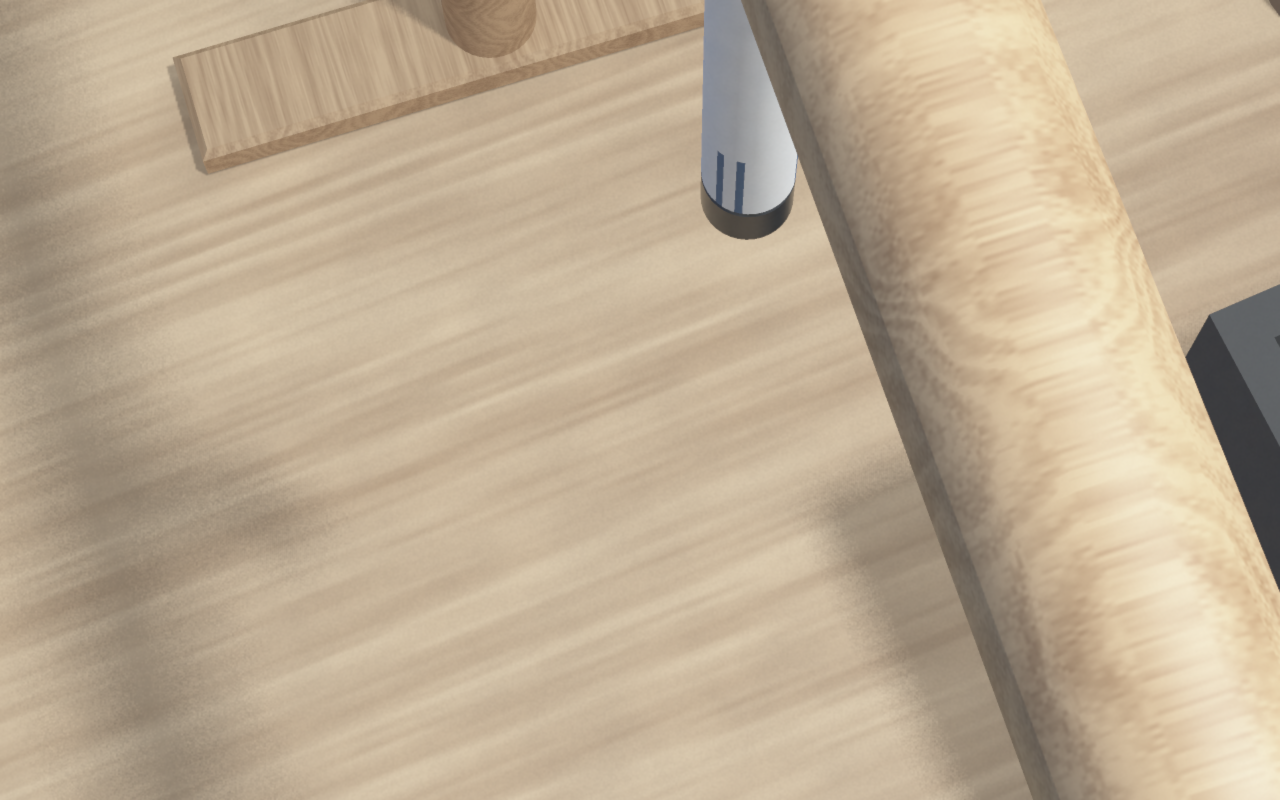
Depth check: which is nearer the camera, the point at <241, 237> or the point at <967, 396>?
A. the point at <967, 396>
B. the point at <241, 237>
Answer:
A. the point at <967, 396>
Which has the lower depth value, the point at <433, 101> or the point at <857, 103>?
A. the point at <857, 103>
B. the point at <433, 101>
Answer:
A. the point at <857, 103>
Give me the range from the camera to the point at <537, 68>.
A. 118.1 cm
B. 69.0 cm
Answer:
B. 69.0 cm
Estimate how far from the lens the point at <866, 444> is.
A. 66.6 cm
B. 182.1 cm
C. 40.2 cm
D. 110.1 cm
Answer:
A. 66.6 cm
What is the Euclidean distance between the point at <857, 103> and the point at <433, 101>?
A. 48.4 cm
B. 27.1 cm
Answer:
A. 48.4 cm
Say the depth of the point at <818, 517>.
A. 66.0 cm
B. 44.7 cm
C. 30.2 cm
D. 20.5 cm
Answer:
A. 66.0 cm
